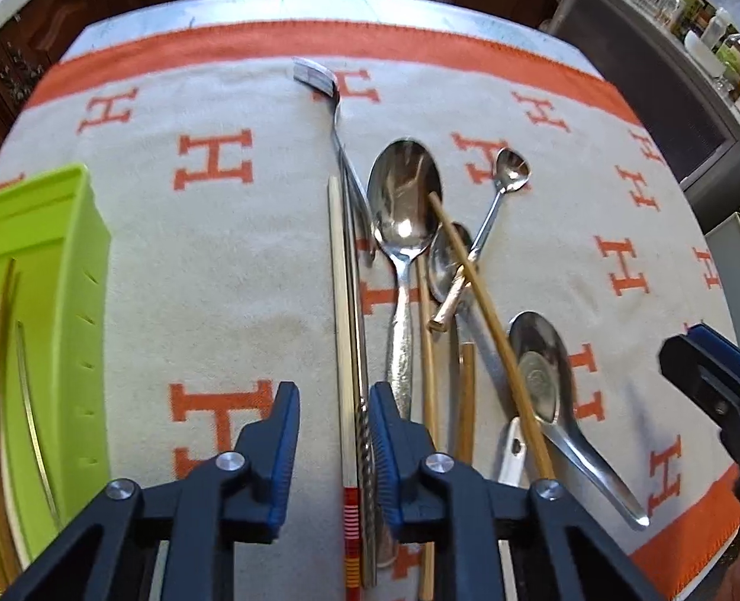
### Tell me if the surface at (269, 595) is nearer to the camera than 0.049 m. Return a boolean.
False

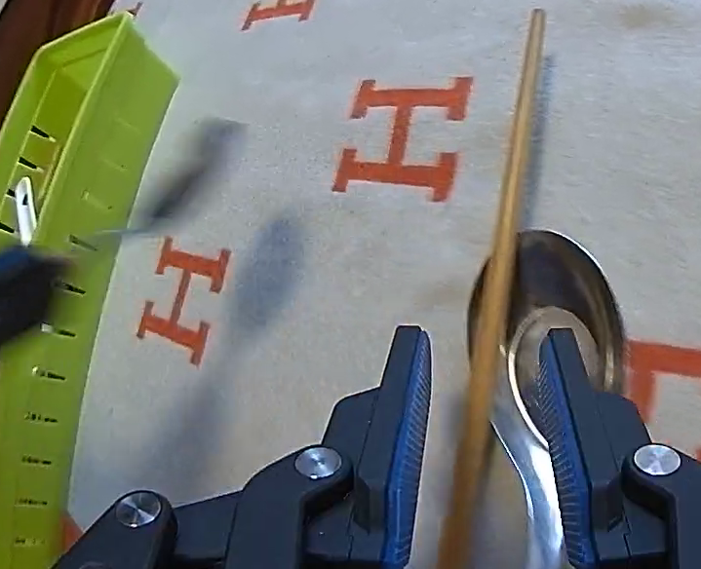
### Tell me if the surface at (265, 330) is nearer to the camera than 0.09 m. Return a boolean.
False

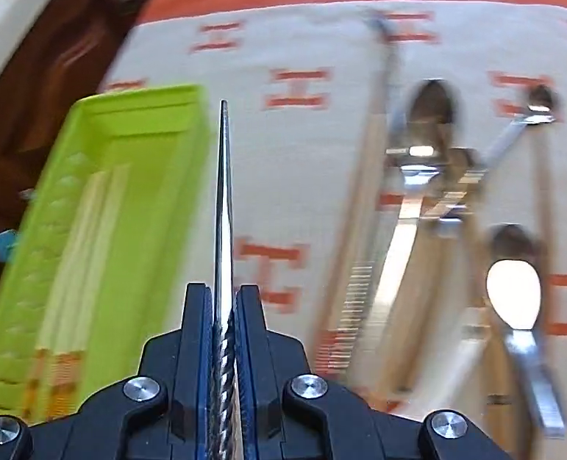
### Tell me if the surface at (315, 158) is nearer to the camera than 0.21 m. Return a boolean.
False

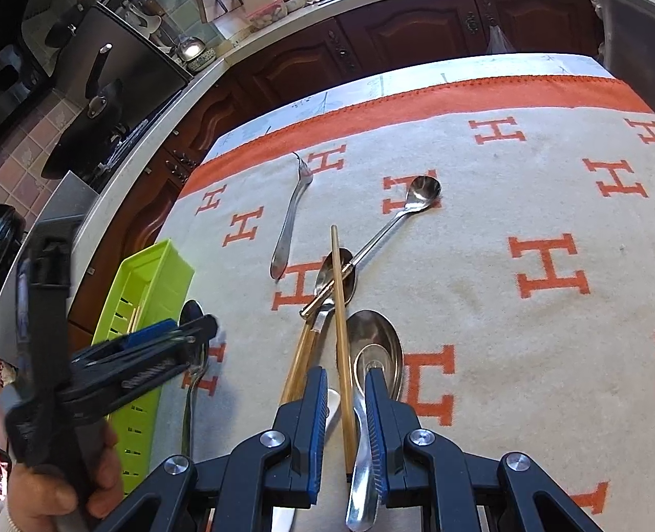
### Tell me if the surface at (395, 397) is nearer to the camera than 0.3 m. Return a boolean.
True

